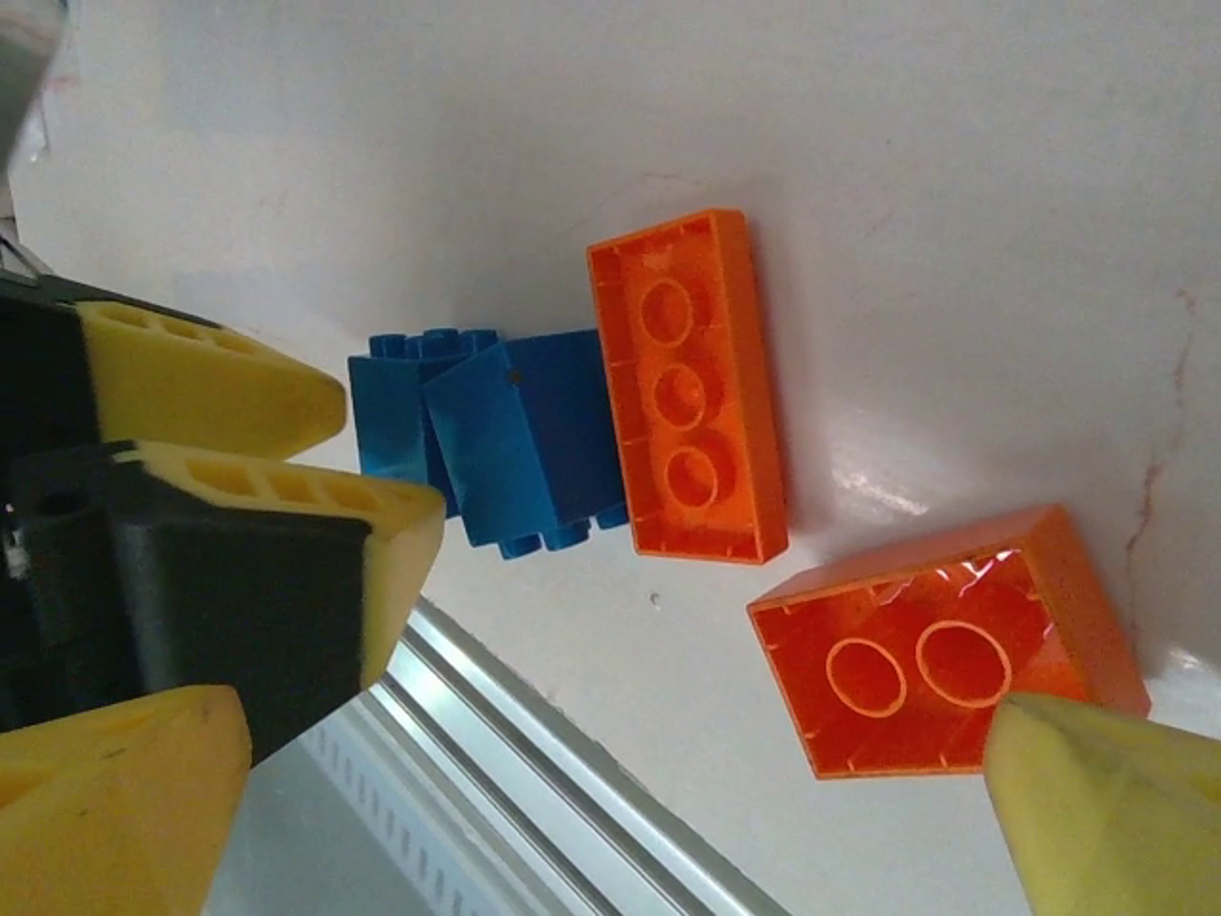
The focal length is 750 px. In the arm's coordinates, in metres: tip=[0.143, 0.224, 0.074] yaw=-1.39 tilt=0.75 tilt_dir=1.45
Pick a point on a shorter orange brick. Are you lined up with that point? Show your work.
Shorter orange brick: pixel (897, 644)
Where the gripper would land, going straight down: (788, 612)
Offset right in the image ≈ 0.017 m
Offset up in the image ≈ 0.001 m
Image right, in the arm's axes = (cos(yaw), sin(yaw)) = (cos(-1.39), sin(-1.39)) = (0.180, -0.984)
Image up, in the arm's axes = (-sin(yaw), cos(yaw)) = (0.984, 0.180)
Move = offset right · image right + offset up · image up = 0.017 · (0.180, -0.984) + 0.001 · (0.984, 0.180) = (0.004, -0.017) m
Goal = tip + move = (0.143, 0.224) + (0.004, -0.017) = (0.147, 0.207) m
Length of the move = √(0.004² + (-0.017)²) = 0.017 m
Lined up (within 0.02 m)? 0.017 < 0.02, so yes
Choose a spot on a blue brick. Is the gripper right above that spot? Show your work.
Blue brick: pixel (519, 415)
Where the gripper would land, going straight down: (788, 612)
Offset right in the image ≈ -0.056 m
Offset up in the image ≈ 0.028 m
Image right, in the arm's axes = (cos(yaw), sin(yaw)) = (cos(-1.39), sin(-1.39)) = (0.180, -0.984)
Image up, in the arm's axes = (-sin(yaw), cos(yaw)) = (0.984, 0.180)
Move = offset right · image right + offset up · image up = -0.056 · (0.180, -0.984) + 0.028 · (0.984, 0.180) = (0.017, 0.060) m
Goal = tip + move = (0.143, 0.224) + (0.017, 0.060) = (0.160, 0.284) m
Length of the move = √(0.017² + 0.060²) = 0.062 m
Lined up (within 0.02 m)? 0.062 ≥ 0.02, so no
